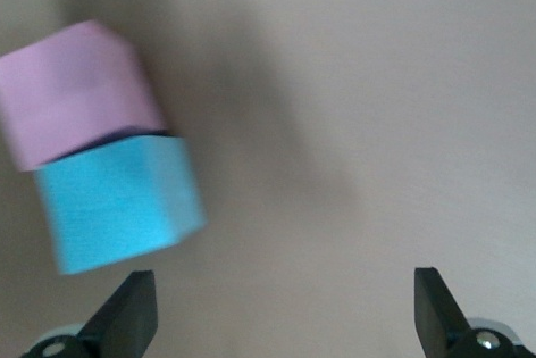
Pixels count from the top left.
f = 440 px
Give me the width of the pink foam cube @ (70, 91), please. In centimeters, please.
About 8.4 centimeters.
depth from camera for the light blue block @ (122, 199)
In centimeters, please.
About 23.2 centimeters.
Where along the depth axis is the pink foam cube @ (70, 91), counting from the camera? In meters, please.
About 0.235 meters.
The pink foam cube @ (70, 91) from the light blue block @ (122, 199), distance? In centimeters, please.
About 6.4 centimeters.
